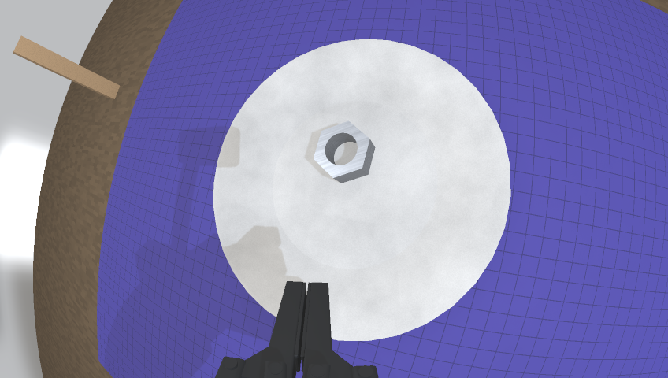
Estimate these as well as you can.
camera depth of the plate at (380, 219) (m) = 0.209
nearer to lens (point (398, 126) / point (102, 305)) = point (398, 126)
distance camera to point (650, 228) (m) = 0.132
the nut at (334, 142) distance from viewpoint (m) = 0.220
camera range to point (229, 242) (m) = 0.228
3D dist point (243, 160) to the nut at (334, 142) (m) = 0.085
